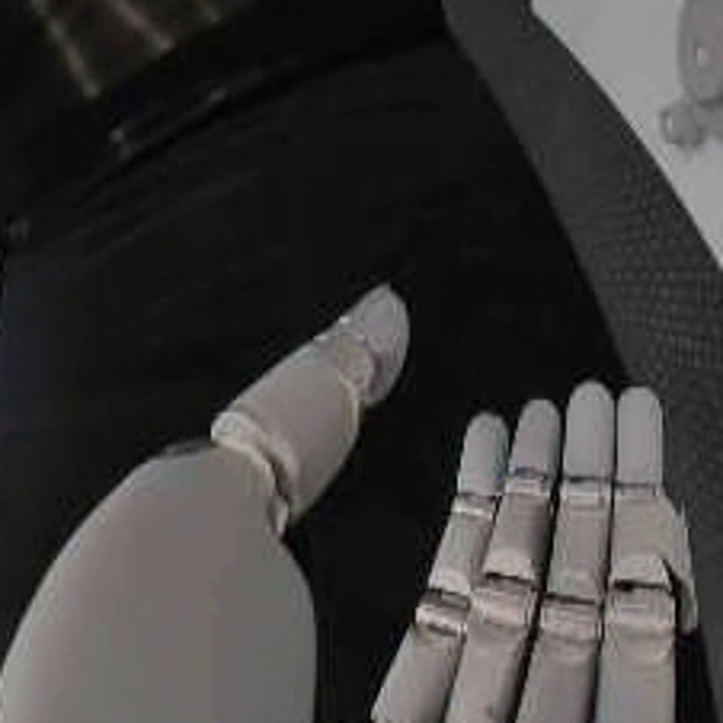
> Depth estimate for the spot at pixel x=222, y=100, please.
approx. 58.0 inches
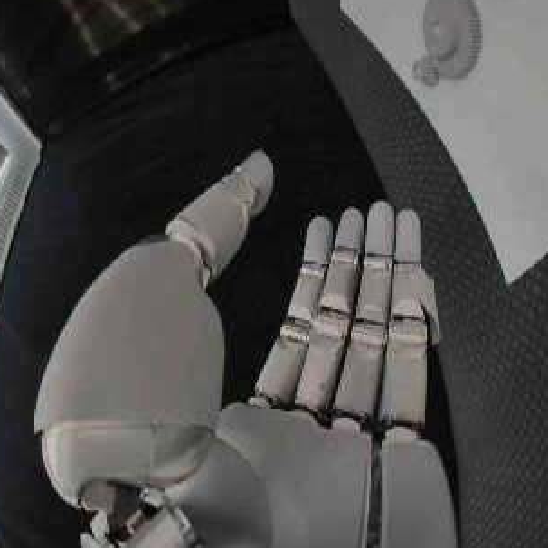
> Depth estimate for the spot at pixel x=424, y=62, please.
approx. 6.7 inches
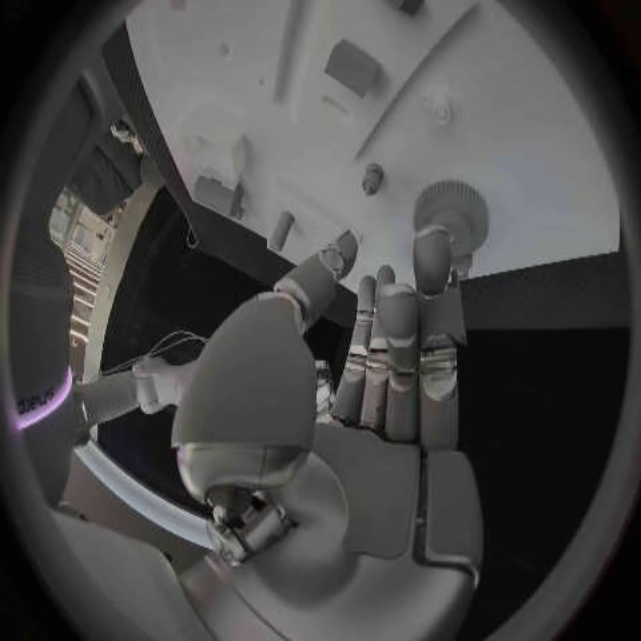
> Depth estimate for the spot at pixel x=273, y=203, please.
approx. 7.5 inches
